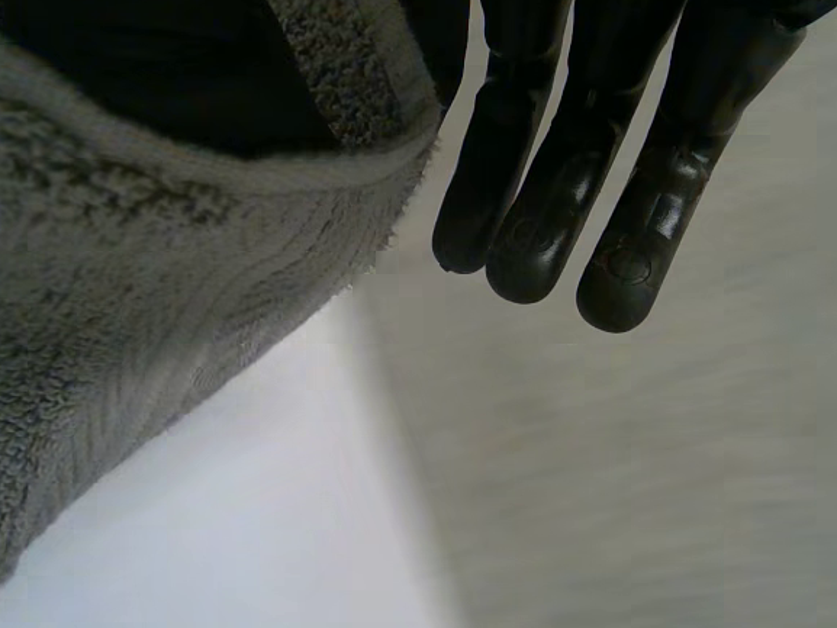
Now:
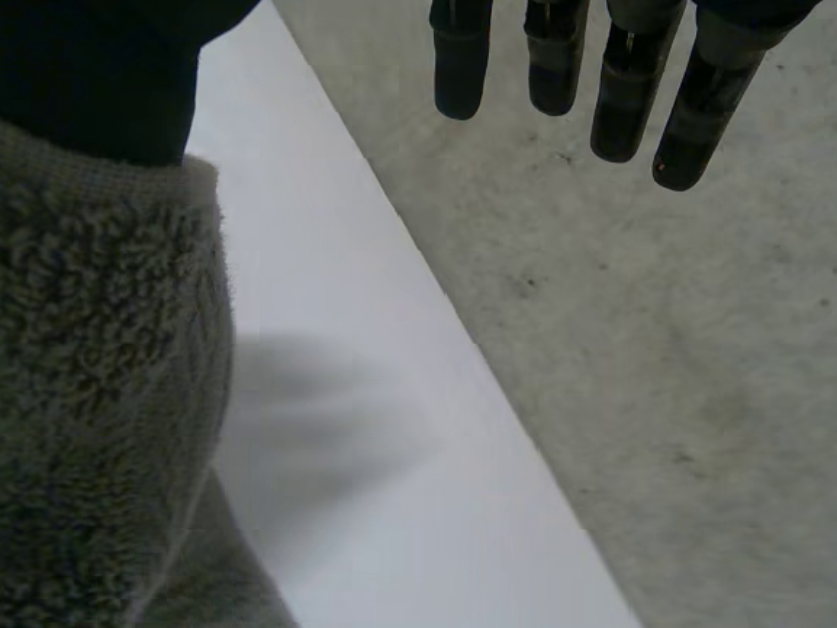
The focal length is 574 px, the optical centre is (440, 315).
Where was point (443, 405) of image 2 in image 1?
[278, 368]
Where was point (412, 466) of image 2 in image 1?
[232, 423]
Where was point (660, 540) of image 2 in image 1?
[441, 496]
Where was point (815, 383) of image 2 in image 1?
[581, 407]
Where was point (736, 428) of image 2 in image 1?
[516, 427]
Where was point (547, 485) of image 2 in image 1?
[363, 438]
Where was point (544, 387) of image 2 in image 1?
[379, 359]
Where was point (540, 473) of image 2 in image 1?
[359, 428]
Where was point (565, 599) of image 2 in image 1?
[347, 532]
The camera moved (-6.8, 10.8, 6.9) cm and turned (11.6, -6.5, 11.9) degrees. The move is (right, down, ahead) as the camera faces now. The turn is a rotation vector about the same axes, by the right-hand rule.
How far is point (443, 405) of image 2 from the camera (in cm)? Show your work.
Match in image 1: (278, 368)
Lens distortion: small
Without the rotation = (278, 368) rotated by (-11.6, 6.5, -11.9) degrees = (367, 512)
Parallax in y = 512 − 405 = 107 px
Pixels from centre = 512 − 315 = 197 px
Depth = (focal length × move down − pixels from centre × move ahead) ÷ parallax = (574 × 10.8 − 197 × 6.9) ÷ 107 = (6199.2 − 1359.3) ÷ 107 = 4839.9 ÷ 107 = 45.2 cm
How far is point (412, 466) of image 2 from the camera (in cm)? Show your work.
Match in image 1: (232, 423)
Lens distortion: small
Without the rotation = (232, 423) rotated by (-11.6, 6.5, -11.9) degrees = (331, 580)
Parallax in y = 580 − 466 = 114 px
Pixels from centre = 580 − 315 = 265 px
Depth = (focal length × move down − pixels from centre × move ahead) ÷ parallax = (574 × 10.8 − 265 × 6.9) ÷ 114 = (6199.2 − 1828.5) ÷ 114 = 4370.7 ÷ 114 = 38.3 cm
